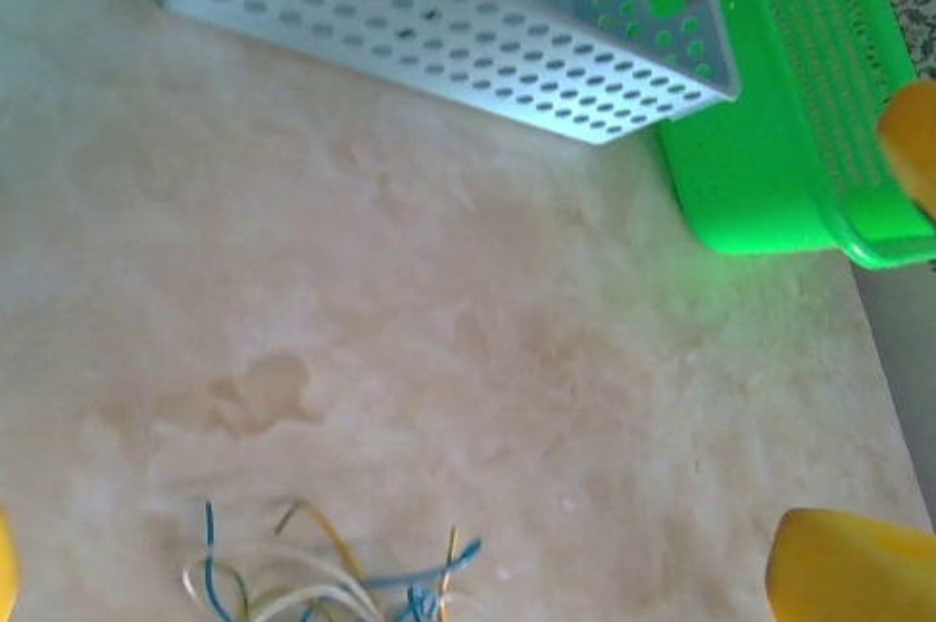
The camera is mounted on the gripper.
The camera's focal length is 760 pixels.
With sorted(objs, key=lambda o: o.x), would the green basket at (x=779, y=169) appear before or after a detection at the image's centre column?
after
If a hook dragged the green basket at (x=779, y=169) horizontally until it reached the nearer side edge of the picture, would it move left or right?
right
